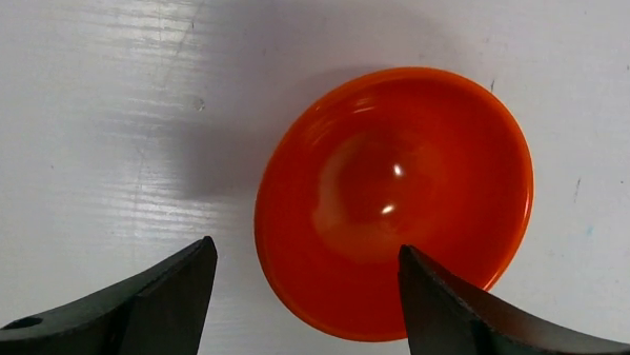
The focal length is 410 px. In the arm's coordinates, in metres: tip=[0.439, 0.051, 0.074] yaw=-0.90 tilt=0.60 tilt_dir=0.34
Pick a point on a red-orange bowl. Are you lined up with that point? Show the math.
Red-orange bowl: at (411, 157)
Going straight down, the gripper lands at: (297, 229)
Gap right in the image ~ 0.051 m
Gap up in the image ~ 0.027 m
Image right, in the arm's axes = (cos(yaw), sin(yaw)) = (cos(-0.90), sin(-0.90)) = (0.622, -0.783)
Image up, in the arm's axes = (-sin(yaw), cos(yaw)) = (0.783, 0.622)
Move = gap right * image right + gap up * image up = 0.051 * (0.622, -0.783) + 0.027 * (0.783, 0.622) = (0.053, -0.023) m
Goal = tip + move = (0.439, 0.051) + (0.053, -0.023) = (0.492, 0.028) m
Length of the move = sqrt(0.053**2 + (-0.023)**2) = 0.058 m
Lined up (within 0.02 m)? 0.058 >= 0.02, so no
